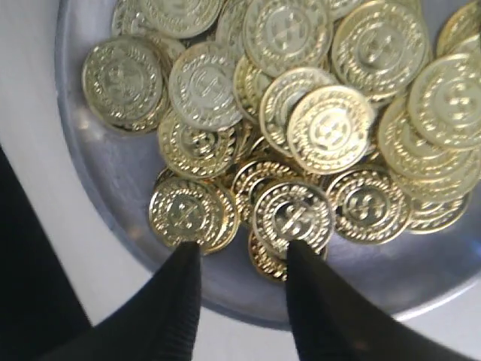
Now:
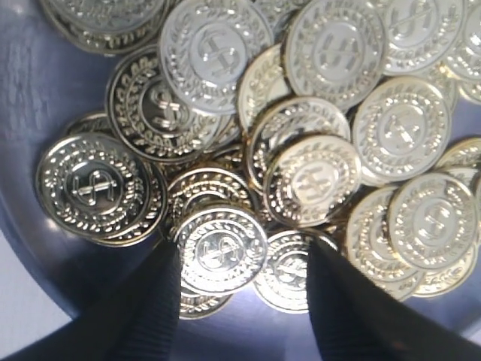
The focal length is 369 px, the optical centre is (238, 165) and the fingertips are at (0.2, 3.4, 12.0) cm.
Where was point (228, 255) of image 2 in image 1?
[301, 219]
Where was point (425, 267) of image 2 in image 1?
[476, 143]
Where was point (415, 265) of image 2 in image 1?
[464, 147]
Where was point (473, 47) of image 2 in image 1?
out of view
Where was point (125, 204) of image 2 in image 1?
[209, 216]
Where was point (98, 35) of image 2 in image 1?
[141, 121]
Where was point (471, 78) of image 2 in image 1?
out of view
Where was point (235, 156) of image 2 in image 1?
[264, 145]
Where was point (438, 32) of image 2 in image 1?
out of view
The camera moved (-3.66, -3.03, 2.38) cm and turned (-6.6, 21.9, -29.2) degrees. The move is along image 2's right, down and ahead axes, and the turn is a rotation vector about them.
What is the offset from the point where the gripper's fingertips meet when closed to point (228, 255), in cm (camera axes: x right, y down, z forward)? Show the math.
In image 1: (301, 219)
Lens distortion: small
With the camera's turn undone = (301, 219) rotated by (6.6, -21.9, 29.2) degrees = (140, 166)
Shift in y = 166 - 255 = -89 px
Pixels from centre = 166 - 165 = 1 px
Depth = (focal length * move down - pixels from centre * move ahead) / shift = (369 * (-3.03) - 1 * 2.38) / (-89) = (-1118.07 - 2.38) / (-89) = -1120.45 / (-89) = 12.6 cm
Right of the camera = (x - centre x) * depth / focal length = (228 - 238) * 12.6 / 369 = -0.3 cm
Down from the camera = (y - centre y) * depth / focal length = (255 - 165) * 12.6 / 369 = 3.1 cm
Offset = (right, down, depth) - fingertips = (-0.3, 3.1, 12.6) - (0.2, 3.4, 12.0) = (-0.5, -0.3, 0.6) cm
Between the fingers? maybe
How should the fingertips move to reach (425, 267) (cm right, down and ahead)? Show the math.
In image 1: (476, 143)
Lens distortion: small
With the camera's turn undone = (476, 143) rotated by (6.6, -21.9, 29.2) degrees = (308, 177)
Shift in x = 308 - 425 = -117 px
Pixels from centre = 308 - 238 = 70 px
Depth = (focal length * move right - pixels from centre * move ahead) / shift = (369 * (-3.66) - 70 * 2.38) / (-117) = (-1350.54 - 166.6) / (-117) = -1517.14 / (-117) = 13.0 cm
Right of the camera = (x - centre x) * depth / focal length = (425 - 238) * 13.0 / 369 = 6.6 cm
Down from the camera = (y - centre y) * depth / focal length = (267 - 165) * 13.0 / 369 = 3.6 cm
Offset = (right, down, depth) - fingertips = (6.6, 3.6, 13.0) - (0.2, 3.4, 12.0) = (6.4, 0.2, 1.0) cm
Between the fingers? no
